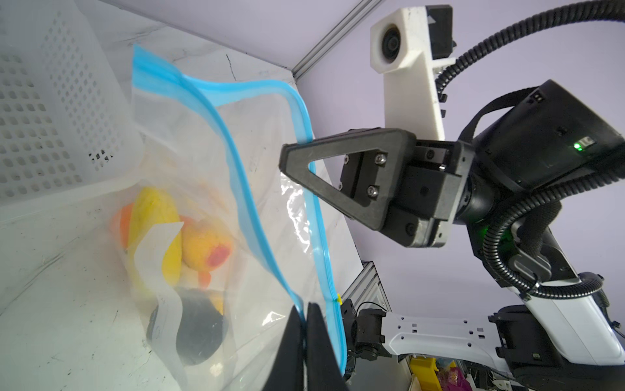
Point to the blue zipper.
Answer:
(236,169)

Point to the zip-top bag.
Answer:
(263, 142)

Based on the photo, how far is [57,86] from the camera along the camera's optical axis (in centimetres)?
28.0

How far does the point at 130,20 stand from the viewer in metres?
0.412

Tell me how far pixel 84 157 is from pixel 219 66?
14.05 inches

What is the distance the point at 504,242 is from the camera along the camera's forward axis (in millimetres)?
194

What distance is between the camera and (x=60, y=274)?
259mm

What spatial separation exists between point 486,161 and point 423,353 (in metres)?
0.398

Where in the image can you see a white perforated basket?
(41, 111)

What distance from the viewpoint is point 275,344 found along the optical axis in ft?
1.233

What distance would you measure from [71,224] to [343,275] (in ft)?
1.972

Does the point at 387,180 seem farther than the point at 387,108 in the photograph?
No

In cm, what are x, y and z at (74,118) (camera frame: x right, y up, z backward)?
(-31.2, 9.3, -29.4)

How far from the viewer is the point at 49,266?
255 millimetres

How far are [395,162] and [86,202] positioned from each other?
38.6 cm

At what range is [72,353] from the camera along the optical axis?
24.9 cm

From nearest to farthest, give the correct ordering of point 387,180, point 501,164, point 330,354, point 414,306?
point 330,354, point 387,180, point 501,164, point 414,306

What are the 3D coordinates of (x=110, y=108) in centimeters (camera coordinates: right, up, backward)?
(-23.8, 9.5, -26.6)

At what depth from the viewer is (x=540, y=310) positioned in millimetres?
233

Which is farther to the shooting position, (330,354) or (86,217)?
(86,217)
